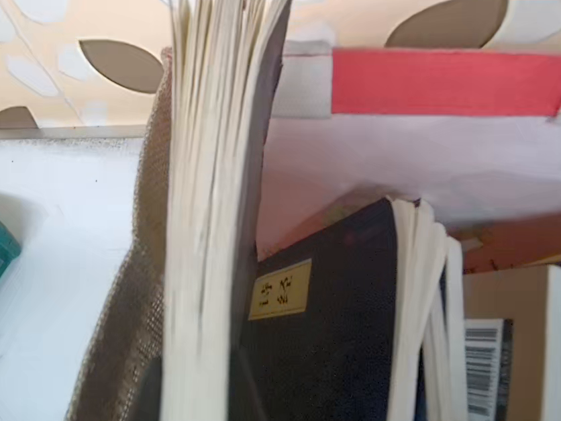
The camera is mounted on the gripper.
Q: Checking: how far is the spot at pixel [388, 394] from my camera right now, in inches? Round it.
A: 8 in.
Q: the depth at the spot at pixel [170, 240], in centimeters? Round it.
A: 8 cm.
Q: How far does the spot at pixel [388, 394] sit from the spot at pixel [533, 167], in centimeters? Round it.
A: 12 cm.
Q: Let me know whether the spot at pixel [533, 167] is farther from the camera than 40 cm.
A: No.
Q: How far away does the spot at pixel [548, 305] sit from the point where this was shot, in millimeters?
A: 214 mm.
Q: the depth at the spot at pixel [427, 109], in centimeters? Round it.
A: 21 cm.
